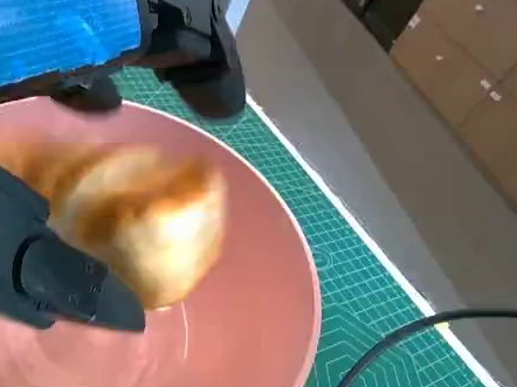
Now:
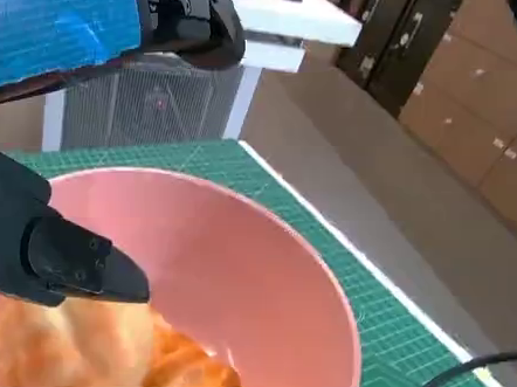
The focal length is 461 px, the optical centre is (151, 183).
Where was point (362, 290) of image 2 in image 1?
[332, 237]
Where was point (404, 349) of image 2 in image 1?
[368, 299]
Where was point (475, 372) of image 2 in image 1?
[436, 326]
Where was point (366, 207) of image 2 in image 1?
[346, 142]
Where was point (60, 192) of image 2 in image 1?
[4, 120]
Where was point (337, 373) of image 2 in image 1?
[296, 339]
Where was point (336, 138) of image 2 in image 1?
[324, 69]
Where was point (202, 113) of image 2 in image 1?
hidden
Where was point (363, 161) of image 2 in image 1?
[348, 95]
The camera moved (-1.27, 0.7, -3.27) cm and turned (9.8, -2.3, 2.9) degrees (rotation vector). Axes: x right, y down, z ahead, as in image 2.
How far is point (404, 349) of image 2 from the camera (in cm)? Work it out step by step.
Same point in image 1: (368, 299)
Lens distortion: small
Without the rotation = (368, 299) rotated by (-9.8, 2.3, -2.9) degrees = (413, 378)
Disparity in y = 378 - 349 = 29 px
Pixels from centre = 378 - 183 = 195 px
Depth = (focal length * move down - pixels from centre * move ahead) / disparity = (461 * 0.7 - 195 * (-3.27)) / 29 = (322.7 - (-637.65)) / 29 = 960.35 / 29 = 33.1 cm
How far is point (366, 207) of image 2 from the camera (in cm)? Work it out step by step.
Same point in image 1: (346, 142)
Lens distortion: small
Without the rotation = (346, 142) rotated by (-9.8, 2.3, -2.9) degrees = (367, 211)
Disparity in y = 211 - 207 = 4 px, too small to triangulate
Depth ~ 181.3 cm
